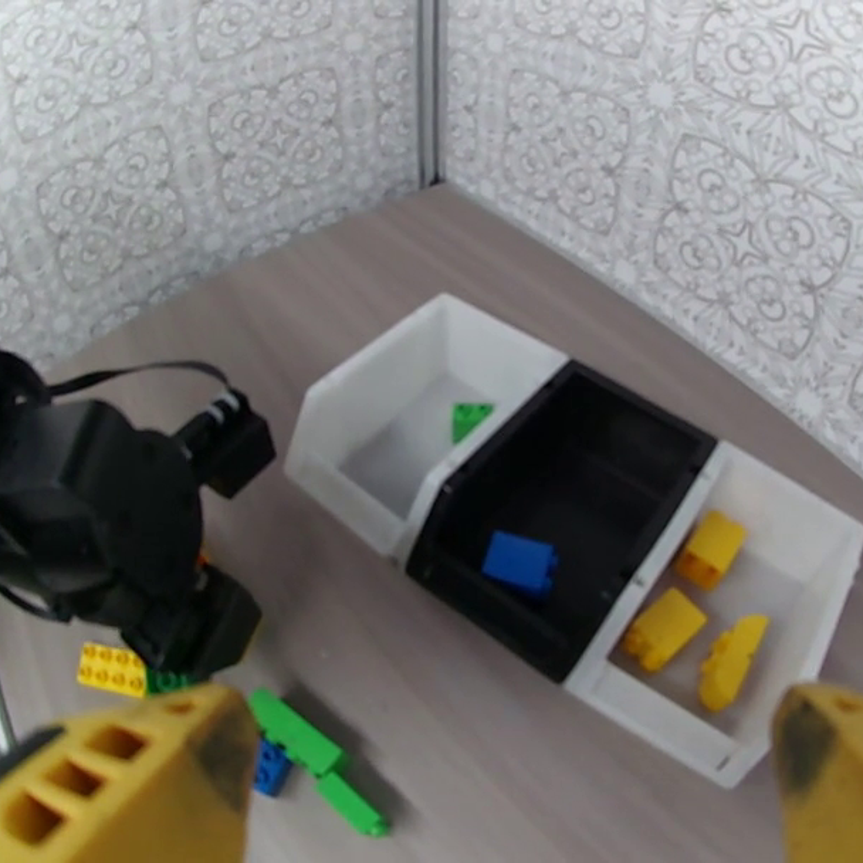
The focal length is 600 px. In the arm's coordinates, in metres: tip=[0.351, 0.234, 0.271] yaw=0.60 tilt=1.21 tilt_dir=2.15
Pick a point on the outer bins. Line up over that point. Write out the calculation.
Outer bins: pixel (364, 426)
Going straight down, the gripper lands at: (504, 830)
Error right in the picture ≈ -0.111 m
Error up in the picture ≈ 0.283 m
Picture right, in the arm's axes = (cos(yaw), sin(yaw)) = (cos(0.60), sin(0.60)) = (0.825, 0.565)
Picture up, in the arm's axes = (-sin(yaw), cos(yaw)) = (-0.565, 0.825)
Move = error right × picture right + error up × picture up = -0.111 × (0.825, 0.565) + 0.283 × (-0.565, 0.825) = (-0.251, 0.171) m
Target = tip + move = (0.351, 0.234) + (-0.251, 0.171) = (0.100, 0.405) m
Length of the move = √((-0.251)² + 0.171²) = 0.304 m
Lined up before moving (within 0.02 m)? 0.304 ≥ 0.02, so no
